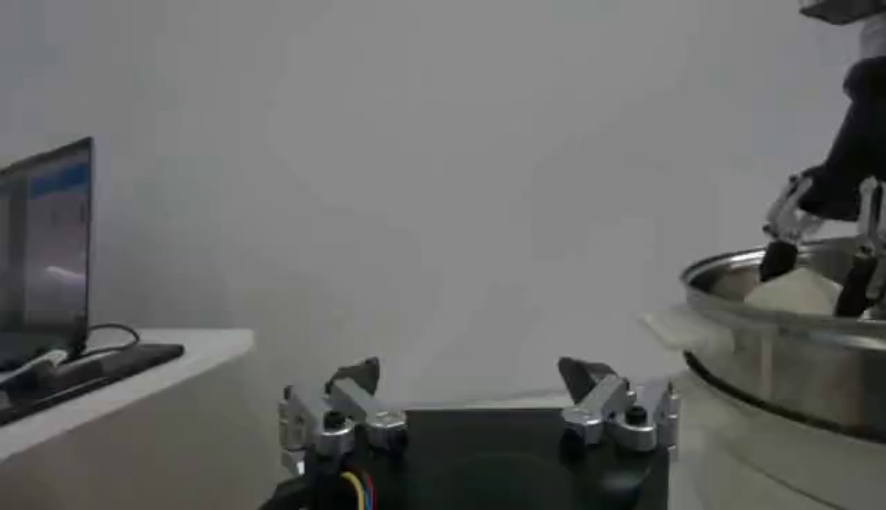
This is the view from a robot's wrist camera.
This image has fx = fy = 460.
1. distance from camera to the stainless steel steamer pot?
27.4 cm.
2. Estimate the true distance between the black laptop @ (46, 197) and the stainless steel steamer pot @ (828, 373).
92.0 cm.
